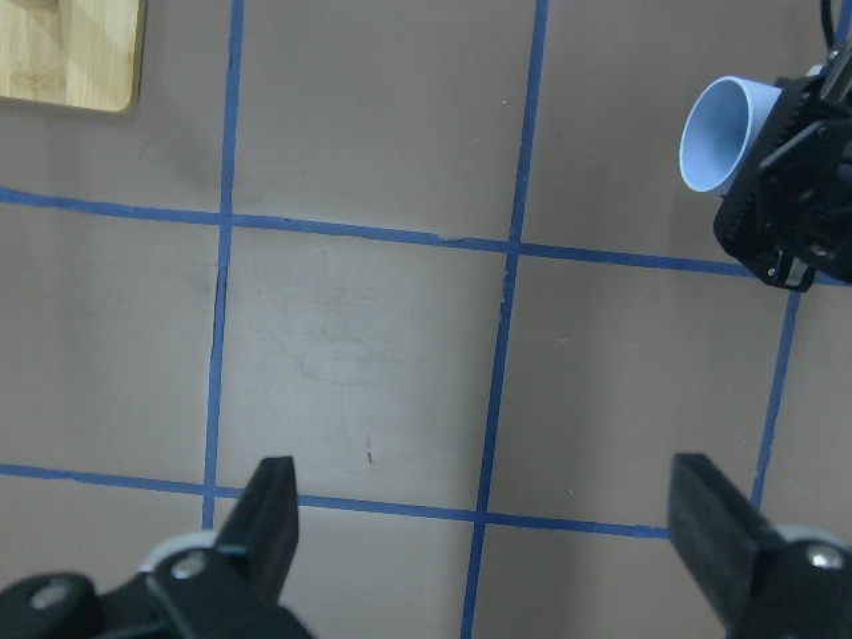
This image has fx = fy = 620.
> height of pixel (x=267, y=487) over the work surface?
Its height is 401 mm.
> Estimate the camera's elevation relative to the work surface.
The camera is at 522 mm.
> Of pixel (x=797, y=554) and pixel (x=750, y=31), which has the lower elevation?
Pixel (x=750, y=31) is lower.
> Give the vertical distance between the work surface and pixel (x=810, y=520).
Its height is 0 mm.
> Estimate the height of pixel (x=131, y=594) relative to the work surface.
Its height is 426 mm.
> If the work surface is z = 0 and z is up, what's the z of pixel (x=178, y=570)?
Its height is 430 mm.
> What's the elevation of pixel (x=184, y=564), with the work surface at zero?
It's 429 mm up.
